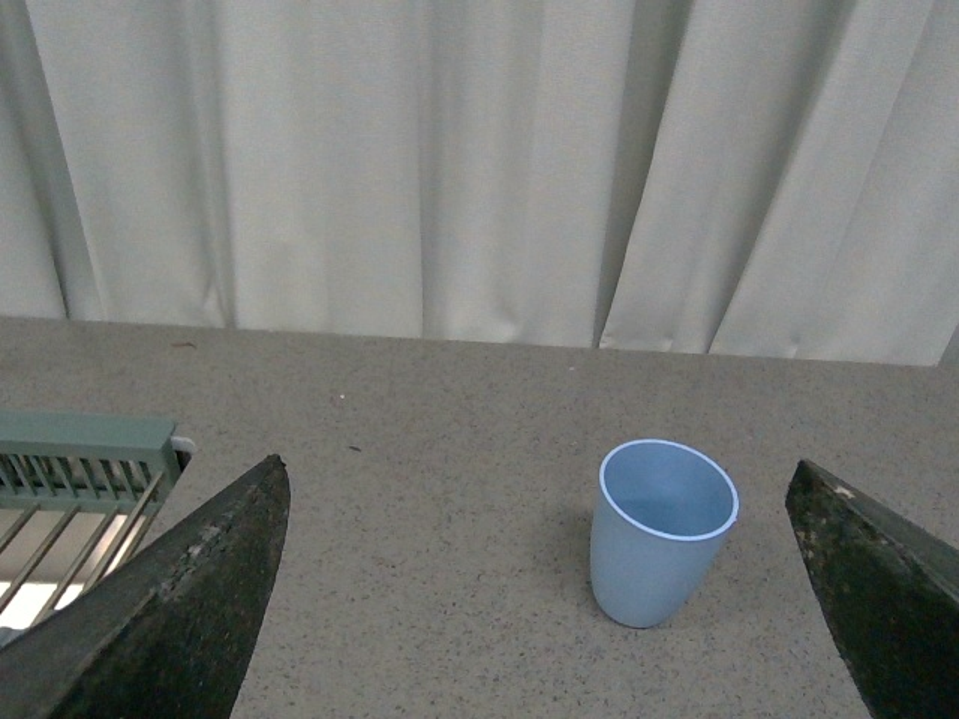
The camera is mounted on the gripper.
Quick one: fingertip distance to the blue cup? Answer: 24.7 cm
